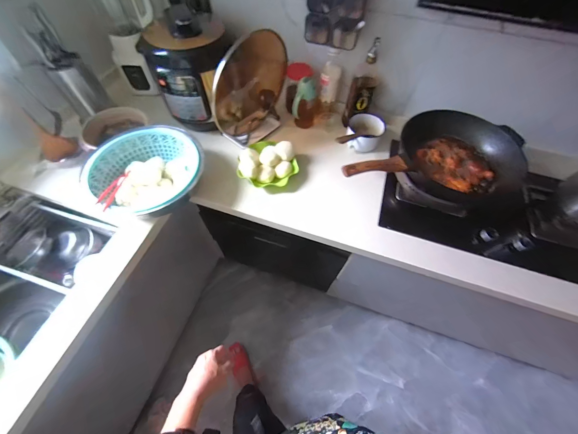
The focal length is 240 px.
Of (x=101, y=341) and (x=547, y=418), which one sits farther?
(x=547, y=418)

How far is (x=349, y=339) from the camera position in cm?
134.7

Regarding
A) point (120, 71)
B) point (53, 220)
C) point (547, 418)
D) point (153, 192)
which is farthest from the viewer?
point (547, 418)

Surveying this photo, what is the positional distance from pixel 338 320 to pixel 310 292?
0.710ft

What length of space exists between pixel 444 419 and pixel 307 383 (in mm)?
697

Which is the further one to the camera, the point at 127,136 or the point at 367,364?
the point at 367,364

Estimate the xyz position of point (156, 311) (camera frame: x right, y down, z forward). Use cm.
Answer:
(-64.2, 45.6, 118.4)

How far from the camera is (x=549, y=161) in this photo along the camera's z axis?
3.072 ft

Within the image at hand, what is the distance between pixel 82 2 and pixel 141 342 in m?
1.319

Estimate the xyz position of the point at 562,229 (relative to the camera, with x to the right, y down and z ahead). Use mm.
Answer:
(868, 39, 776)

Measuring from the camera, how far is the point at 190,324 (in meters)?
1.272

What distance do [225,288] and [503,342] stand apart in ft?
4.869

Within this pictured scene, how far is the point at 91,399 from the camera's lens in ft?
2.733

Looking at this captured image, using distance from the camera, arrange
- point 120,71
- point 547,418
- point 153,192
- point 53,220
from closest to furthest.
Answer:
1. point 153,192
2. point 53,220
3. point 120,71
4. point 547,418

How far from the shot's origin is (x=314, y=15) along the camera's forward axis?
735mm

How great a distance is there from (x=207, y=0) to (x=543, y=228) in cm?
141.8

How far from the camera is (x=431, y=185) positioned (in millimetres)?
707

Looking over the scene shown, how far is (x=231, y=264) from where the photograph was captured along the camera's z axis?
143.2 centimetres

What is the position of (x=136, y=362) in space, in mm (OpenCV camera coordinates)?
(-647, 615, 1037)

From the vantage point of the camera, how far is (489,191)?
73.1 centimetres

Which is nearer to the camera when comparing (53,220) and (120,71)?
(53,220)

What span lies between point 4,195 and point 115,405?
32.64 inches

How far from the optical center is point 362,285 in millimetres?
1360
